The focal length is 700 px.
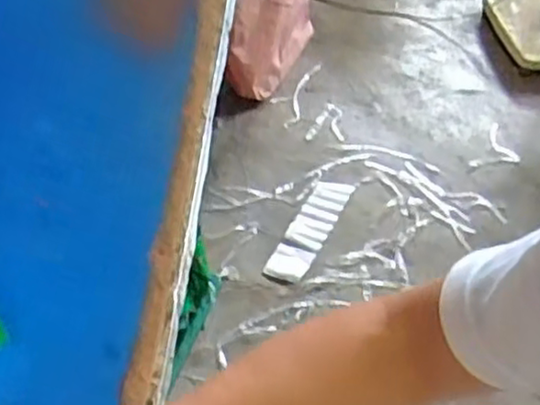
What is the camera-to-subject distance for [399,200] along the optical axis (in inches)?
62.09

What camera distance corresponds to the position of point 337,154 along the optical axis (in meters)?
1.697

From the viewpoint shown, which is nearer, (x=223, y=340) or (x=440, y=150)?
(x=223, y=340)

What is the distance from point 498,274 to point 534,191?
1.295 metres

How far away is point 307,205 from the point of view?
1610mm

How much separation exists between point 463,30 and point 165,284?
64.36 inches

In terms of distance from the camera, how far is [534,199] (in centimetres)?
155.2

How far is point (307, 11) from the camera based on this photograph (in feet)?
6.238

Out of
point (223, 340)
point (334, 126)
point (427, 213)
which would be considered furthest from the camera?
point (334, 126)

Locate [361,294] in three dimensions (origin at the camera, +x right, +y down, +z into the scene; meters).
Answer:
(0.189, 0.190, 1.419)

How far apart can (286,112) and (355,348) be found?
57.79 inches

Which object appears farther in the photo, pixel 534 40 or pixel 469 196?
pixel 534 40

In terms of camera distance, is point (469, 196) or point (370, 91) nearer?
point (469, 196)

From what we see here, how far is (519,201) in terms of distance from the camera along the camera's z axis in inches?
61.20

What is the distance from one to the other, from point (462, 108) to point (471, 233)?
40.1 cm

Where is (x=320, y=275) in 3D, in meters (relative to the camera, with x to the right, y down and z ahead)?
(0.108, 0.152, 1.445)

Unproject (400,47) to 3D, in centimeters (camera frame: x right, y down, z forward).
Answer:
(36.8, -43.3, 194.7)

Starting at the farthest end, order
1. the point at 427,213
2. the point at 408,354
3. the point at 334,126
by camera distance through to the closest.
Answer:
the point at 334,126 > the point at 427,213 > the point at 408,354

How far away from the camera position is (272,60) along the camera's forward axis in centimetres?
187.3

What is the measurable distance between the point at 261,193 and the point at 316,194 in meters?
0.130

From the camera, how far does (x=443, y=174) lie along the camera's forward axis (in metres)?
1.622

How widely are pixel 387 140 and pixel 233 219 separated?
0.436 meters

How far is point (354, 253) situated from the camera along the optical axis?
1487 mm
